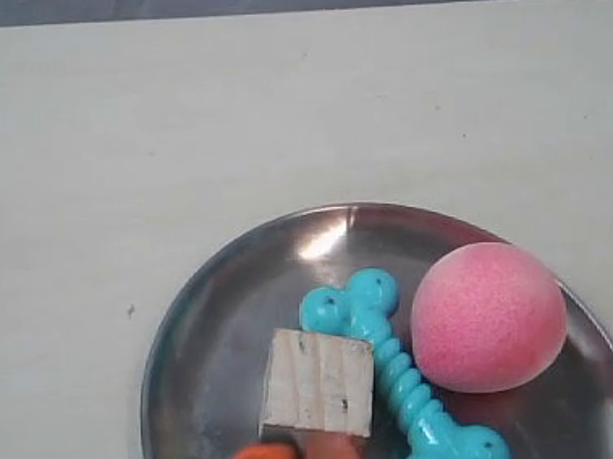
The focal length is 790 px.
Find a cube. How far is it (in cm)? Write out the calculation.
Location: (316, 385)
Edges: (264, 382), (373, 383)
Apparent size = √((373 - 264)² + (383 - 382)²) = 109 px
Real size ≈ 5.1 cm
Depth = focal length × real size / apparent size = 790 × 5.1 / 109 = 37.0 cm
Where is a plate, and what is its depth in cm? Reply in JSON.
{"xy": [206, 361], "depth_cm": 42.0}
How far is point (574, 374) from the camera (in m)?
0.444
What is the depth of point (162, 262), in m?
0.458
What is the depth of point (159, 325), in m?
0.417
